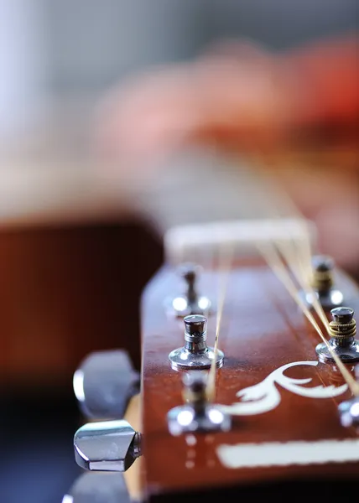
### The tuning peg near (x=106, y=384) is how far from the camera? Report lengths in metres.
0.217

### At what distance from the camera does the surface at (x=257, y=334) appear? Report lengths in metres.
0.219

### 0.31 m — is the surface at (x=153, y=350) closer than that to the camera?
yep

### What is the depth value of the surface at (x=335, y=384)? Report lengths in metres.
0.188

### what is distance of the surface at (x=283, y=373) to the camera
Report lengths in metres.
0.195

